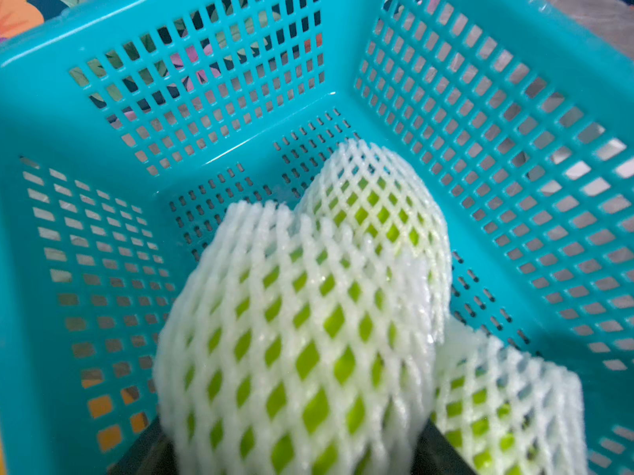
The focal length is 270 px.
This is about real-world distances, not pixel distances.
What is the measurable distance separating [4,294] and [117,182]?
115mm

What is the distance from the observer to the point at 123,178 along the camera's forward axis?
183mm

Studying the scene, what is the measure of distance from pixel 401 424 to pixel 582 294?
0.192m

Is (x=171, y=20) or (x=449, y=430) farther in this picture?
(x=171, y=20)

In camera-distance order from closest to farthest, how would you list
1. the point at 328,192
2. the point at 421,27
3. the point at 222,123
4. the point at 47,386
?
the point at 47,386 < the point at 328,192 < the point at 421,27 < the point at 222,123

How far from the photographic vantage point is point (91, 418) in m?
0.087

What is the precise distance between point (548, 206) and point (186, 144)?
0.775ft

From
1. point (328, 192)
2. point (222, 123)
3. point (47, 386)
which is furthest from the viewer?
point (222, 123)

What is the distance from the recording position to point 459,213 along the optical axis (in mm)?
206

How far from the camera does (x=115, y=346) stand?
0.371ft

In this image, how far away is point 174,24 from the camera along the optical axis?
15.4 cm

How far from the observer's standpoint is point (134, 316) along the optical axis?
0.133m

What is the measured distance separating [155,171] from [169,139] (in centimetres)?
2.6

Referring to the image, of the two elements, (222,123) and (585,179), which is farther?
(222,123)

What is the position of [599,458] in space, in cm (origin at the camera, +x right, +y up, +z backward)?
(14.3, -10.5, -14.6)

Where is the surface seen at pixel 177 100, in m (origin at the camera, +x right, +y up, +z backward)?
(-0.095, 0.087, -0.173)

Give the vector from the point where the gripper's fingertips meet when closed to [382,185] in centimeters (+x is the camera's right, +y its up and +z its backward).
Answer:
(3.7, 7.4, -3.0)

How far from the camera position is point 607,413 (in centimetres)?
15.5

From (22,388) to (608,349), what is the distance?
29.0 centimetres

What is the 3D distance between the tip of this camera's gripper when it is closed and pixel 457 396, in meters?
0.057

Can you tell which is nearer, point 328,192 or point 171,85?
point 328,192

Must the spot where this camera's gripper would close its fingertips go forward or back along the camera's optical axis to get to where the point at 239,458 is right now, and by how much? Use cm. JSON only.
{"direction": "back", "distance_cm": 4.4}

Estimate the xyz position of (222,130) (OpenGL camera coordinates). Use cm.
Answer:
(-7.8, 8.2, -21.3)

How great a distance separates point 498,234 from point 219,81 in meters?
0.214

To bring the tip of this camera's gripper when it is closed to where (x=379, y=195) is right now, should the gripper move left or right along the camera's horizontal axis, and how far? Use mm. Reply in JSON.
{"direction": "right", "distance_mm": 35}

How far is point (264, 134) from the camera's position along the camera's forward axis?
0.743ft

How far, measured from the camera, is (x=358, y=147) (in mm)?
138
